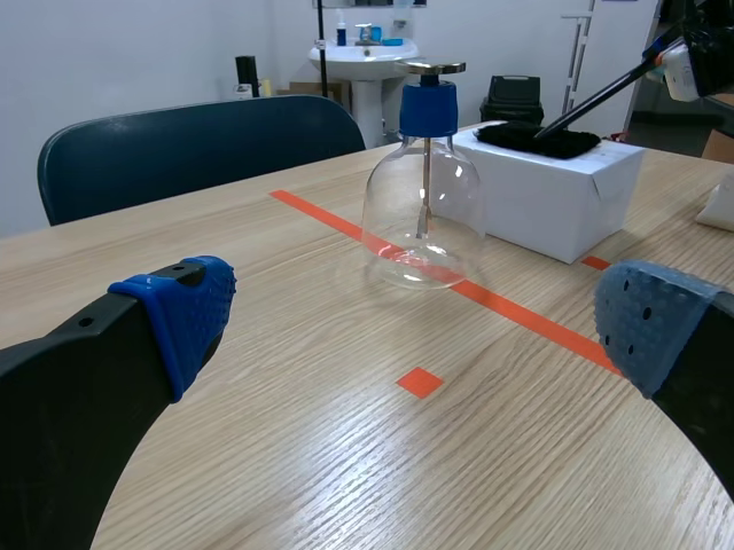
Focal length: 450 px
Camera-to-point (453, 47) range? 2421 millimetres
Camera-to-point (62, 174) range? 524 millimetres
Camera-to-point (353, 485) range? 210 millimetres
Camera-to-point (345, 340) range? 300 millimetres
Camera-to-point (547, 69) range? 2438 millimetres
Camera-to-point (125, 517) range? 198 millimetres
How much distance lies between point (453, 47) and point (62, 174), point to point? 2360 millimetres
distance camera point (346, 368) 278 millimetres
